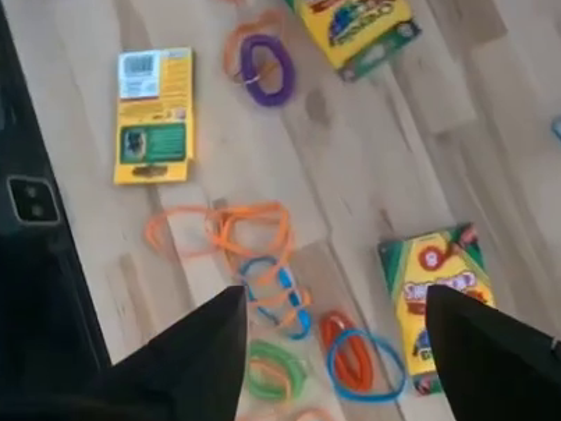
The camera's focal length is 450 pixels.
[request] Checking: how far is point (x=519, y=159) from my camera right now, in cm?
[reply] 31.9 centimeters
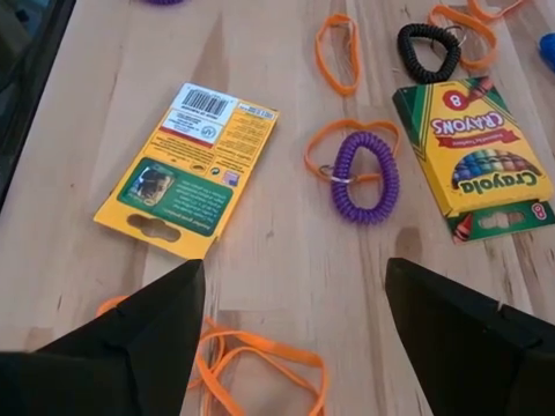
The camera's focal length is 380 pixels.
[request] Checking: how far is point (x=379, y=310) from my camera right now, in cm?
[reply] 20.9 centimeters
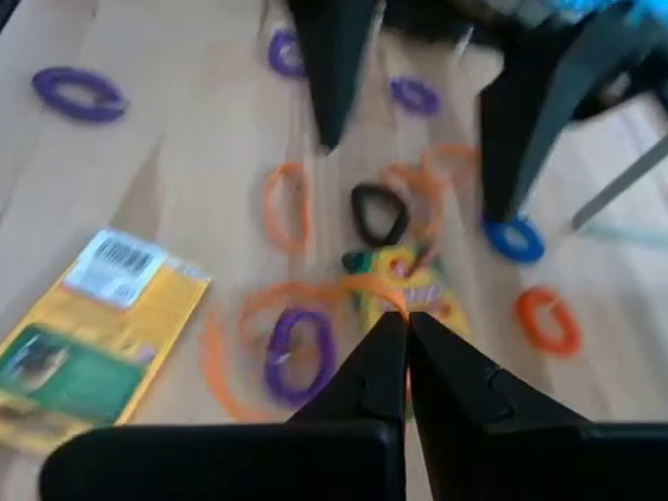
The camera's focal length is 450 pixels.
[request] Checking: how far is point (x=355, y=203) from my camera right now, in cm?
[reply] 34.2 centimeters
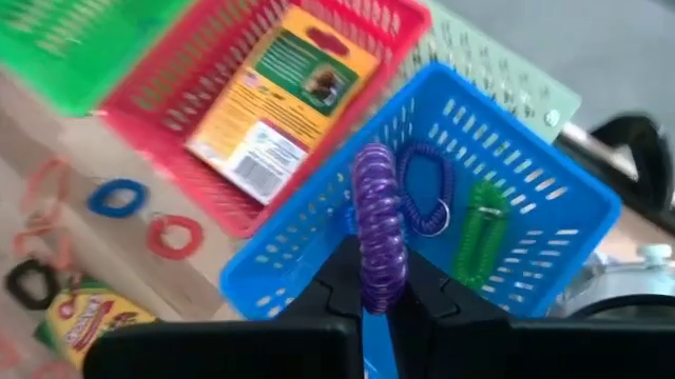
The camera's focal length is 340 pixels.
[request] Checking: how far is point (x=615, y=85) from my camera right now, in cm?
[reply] 121.1 centimeters
